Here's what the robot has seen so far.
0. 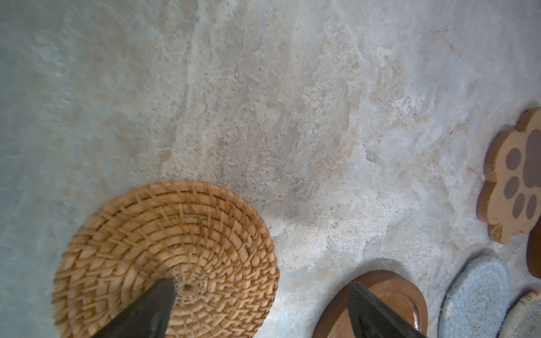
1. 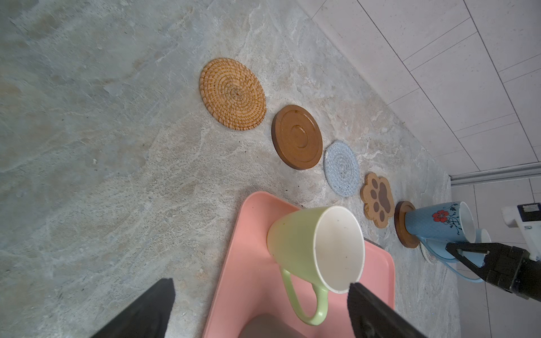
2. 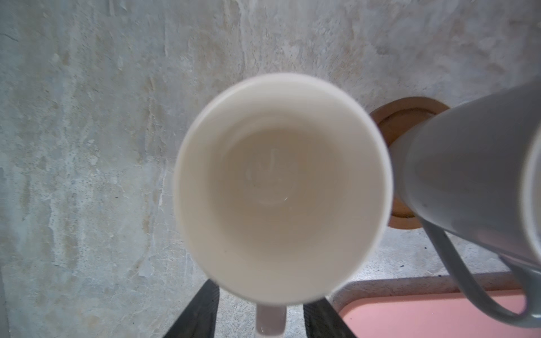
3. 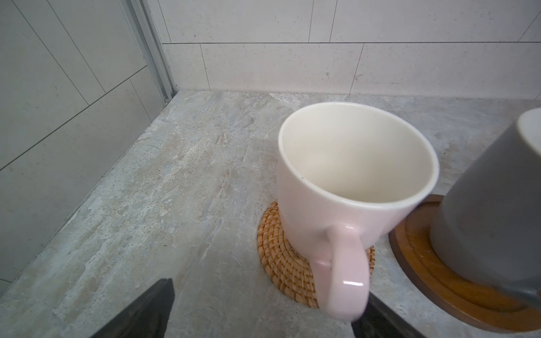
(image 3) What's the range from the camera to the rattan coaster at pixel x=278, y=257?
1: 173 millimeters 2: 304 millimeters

1

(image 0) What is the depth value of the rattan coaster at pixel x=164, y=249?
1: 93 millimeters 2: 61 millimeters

1

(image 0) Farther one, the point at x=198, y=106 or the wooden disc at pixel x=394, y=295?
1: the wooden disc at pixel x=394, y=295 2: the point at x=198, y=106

1

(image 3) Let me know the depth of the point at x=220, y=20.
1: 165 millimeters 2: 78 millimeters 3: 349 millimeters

3

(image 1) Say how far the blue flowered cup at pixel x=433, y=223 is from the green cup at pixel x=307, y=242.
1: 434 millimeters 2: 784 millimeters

1

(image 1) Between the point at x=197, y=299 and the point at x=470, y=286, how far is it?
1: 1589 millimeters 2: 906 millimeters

2

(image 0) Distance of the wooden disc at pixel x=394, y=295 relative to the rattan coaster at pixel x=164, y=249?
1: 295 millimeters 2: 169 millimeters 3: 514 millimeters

2

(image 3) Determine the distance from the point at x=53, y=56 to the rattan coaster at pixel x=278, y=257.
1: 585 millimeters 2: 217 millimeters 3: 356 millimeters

3

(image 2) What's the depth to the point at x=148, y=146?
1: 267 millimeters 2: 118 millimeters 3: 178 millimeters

3

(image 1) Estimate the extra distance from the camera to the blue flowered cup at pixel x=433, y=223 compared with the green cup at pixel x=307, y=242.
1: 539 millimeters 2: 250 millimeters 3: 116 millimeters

2

